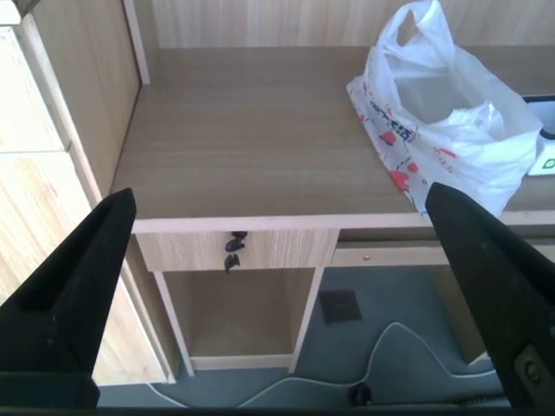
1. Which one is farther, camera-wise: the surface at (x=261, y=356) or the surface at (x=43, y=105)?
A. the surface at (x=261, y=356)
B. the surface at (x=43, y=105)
A.
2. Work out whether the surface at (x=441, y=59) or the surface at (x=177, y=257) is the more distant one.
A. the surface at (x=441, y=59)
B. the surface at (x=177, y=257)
A.
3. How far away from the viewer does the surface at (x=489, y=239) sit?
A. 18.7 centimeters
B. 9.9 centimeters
B.
